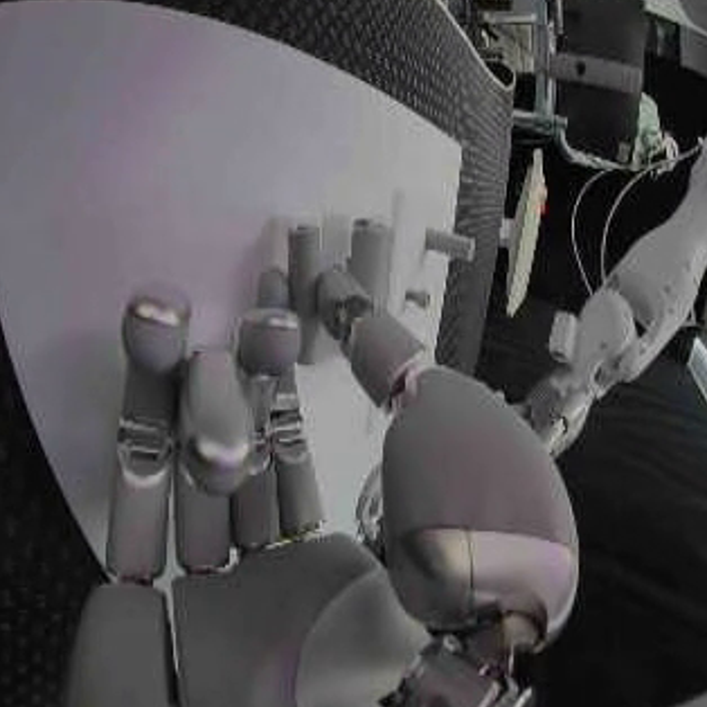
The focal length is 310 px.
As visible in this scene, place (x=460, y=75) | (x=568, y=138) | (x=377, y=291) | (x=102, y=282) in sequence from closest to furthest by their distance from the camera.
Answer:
(x=102, y=282) → (x=377, y=291) → (x=460, y=75) → (x=568, y=138)

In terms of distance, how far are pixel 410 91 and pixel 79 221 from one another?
231 mm

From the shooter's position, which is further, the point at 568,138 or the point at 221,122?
the point at 568,138

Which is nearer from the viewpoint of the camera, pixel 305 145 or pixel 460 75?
pixel 305 145

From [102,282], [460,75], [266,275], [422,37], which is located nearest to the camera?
[102,282]

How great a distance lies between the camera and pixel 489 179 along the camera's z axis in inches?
17.78

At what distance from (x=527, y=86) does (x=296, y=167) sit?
6.720 feet

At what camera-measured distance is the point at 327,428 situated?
21.8 cm

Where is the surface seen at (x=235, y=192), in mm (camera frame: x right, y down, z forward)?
(-47, -53, 111)

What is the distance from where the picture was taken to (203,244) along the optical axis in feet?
0.349

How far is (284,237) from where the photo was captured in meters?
0.139

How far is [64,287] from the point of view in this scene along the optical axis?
0.219 feet

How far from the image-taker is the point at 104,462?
90mm

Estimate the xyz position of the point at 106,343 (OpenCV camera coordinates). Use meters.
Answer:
(-0.085, -0.003, 0.083)

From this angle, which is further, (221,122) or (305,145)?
(305,145)

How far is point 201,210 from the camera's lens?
10.2cm

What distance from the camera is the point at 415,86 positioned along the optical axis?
0.207 meters

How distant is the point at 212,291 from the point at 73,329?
57 mm

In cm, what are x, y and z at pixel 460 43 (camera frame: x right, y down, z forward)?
(12.5, -27.3, 26.0)

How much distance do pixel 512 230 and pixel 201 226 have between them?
125.3cm

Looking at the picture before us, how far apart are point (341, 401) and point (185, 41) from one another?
0.196 metres

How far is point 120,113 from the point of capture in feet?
0.220

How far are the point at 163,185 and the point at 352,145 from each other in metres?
0.110
